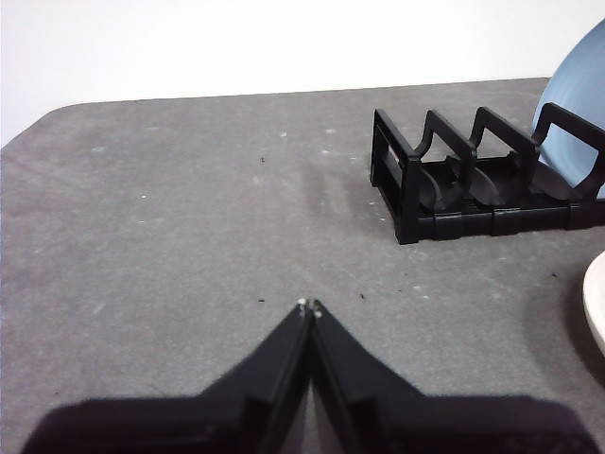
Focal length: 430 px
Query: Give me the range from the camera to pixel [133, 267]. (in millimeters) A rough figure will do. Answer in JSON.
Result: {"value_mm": 345}
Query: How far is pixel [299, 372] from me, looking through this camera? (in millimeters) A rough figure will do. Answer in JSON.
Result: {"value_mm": 102}
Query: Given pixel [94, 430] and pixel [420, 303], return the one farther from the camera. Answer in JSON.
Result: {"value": "pixel [420, 303]"}
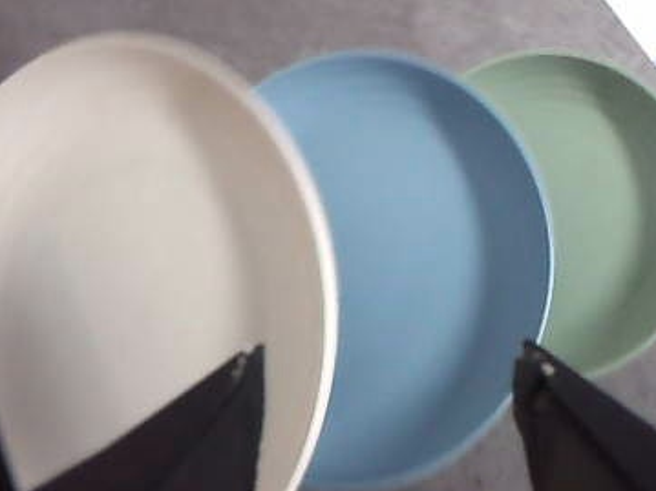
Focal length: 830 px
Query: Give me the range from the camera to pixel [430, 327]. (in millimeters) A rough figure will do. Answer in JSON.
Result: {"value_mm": 382}
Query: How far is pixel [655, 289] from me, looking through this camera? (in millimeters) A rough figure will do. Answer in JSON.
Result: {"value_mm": 460}
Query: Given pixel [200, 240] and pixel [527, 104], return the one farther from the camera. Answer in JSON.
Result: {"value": "pixel [527, 104]"}
